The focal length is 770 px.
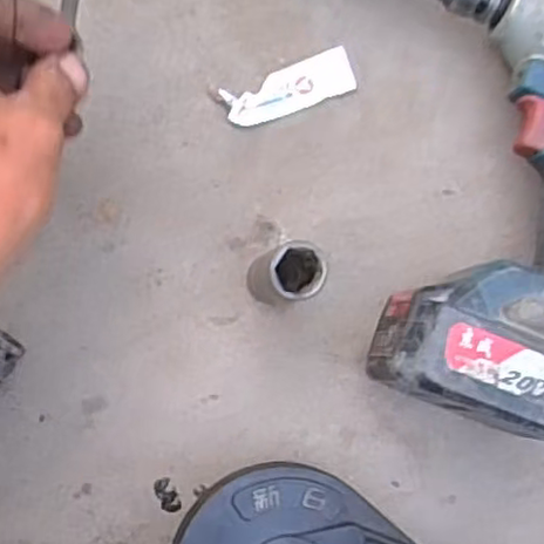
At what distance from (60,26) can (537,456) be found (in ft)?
1.22

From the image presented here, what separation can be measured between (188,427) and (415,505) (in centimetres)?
15.2

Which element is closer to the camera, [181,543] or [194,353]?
[181,543]

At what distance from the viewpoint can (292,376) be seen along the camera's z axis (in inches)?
18.45

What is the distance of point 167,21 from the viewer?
46.8 cm

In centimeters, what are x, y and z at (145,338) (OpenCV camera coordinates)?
(-7.5, 4.0, 45.3)

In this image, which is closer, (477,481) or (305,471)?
(305,471)

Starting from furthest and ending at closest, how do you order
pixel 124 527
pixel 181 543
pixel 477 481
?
pixel 477 481
pixel 124 527
pixel 181 543

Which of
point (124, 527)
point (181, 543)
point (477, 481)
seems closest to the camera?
point (181, 543)

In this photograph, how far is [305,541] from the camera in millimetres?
416

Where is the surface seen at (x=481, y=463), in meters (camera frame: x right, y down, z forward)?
(0.131, 0.122, 0.490)

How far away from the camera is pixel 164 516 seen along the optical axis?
0.45 meters

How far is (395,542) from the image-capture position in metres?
0.43

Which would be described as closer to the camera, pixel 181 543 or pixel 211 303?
pixel 181 543

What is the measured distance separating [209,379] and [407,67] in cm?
21.8

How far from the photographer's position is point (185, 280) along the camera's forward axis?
457 mm

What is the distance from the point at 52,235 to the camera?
443 millimetres

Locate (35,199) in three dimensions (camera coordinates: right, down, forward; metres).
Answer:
(-0.095, -0.029, 0.307)

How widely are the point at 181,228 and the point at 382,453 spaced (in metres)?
0.18

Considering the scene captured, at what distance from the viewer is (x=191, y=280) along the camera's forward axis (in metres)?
0.46

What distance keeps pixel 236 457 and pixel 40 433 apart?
0.393 feet

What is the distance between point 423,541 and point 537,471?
0.276ft

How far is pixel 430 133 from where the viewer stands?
1.623ft
